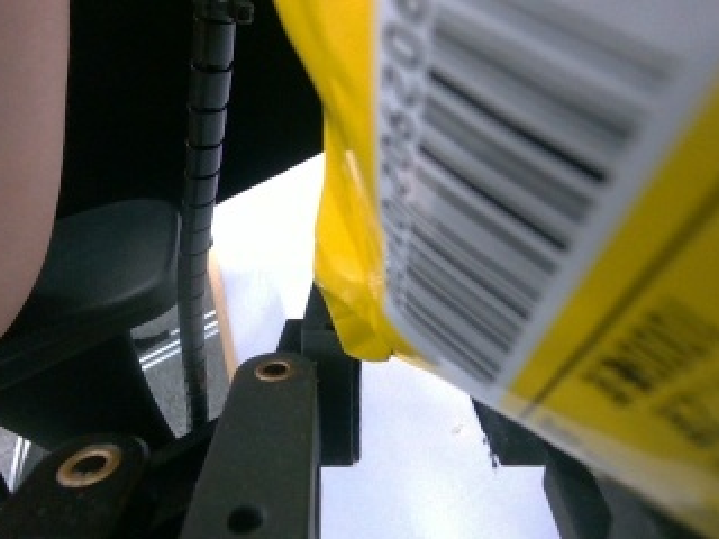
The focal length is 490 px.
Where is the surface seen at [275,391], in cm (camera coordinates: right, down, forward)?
(-1.3, 1.8, 7.4)

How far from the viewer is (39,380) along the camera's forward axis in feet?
0.822

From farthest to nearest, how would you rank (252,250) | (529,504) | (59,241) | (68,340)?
(252,250), (59,241), (68,340), (529,504)

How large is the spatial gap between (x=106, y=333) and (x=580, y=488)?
213 mm

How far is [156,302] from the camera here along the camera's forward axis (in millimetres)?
225

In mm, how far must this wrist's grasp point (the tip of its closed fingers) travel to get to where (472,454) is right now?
104

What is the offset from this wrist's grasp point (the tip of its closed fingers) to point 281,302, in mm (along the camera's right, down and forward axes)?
(-55, 12, 163)

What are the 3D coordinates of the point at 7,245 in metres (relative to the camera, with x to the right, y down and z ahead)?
(-0.115, -0.008, 0.163)

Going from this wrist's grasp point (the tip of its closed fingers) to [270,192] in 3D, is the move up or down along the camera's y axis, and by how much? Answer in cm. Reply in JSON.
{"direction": "up", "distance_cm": 6.1}

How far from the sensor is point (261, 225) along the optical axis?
326mm

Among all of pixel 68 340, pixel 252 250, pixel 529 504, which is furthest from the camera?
pixel 252 250

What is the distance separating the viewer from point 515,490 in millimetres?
173

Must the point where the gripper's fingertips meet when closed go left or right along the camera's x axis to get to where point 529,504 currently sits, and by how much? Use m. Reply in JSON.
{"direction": "right", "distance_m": 0.048}

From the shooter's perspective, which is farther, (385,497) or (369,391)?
(369,391)

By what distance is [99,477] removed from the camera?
6.2 cm

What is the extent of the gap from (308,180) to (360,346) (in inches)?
10.53

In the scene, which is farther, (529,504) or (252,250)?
(252,250)

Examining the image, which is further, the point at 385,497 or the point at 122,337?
the point at 122,337

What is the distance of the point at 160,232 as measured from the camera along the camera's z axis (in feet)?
0.809

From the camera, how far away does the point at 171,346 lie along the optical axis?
118.4cm

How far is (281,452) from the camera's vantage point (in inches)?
2.47

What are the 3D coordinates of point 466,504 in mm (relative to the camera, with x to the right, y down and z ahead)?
(39, 85, 176)

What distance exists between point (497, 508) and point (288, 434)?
0.448 feet

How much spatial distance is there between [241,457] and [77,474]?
0.021m

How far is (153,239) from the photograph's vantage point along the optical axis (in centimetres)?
24.3

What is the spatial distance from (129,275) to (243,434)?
0.186 metres

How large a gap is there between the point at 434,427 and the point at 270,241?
0.165m
